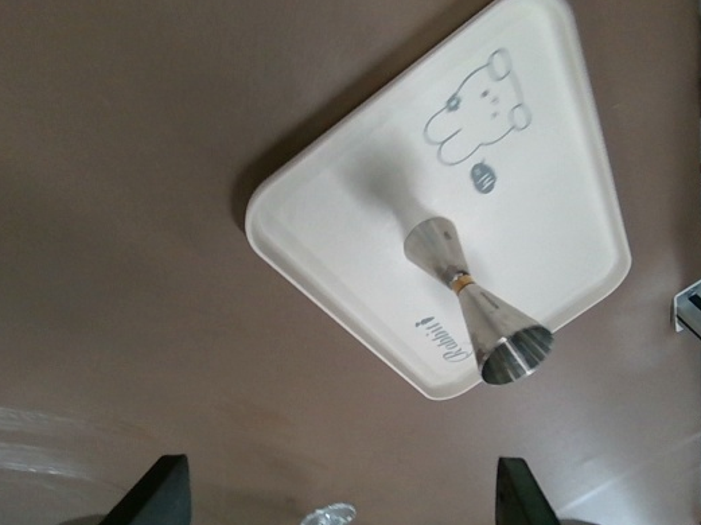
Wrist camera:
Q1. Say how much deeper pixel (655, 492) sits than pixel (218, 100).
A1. 771 mm.

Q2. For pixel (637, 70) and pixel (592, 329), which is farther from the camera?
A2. Pixel (592, 329).

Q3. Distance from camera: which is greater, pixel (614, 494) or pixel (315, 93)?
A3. Pixel (614, 494).

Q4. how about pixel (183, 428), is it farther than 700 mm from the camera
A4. No.

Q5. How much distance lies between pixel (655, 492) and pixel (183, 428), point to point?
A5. 1058 mm.

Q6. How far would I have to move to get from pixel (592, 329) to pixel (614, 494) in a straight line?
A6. 620 mm.

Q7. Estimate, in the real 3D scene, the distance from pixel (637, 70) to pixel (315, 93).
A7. 216 mm.

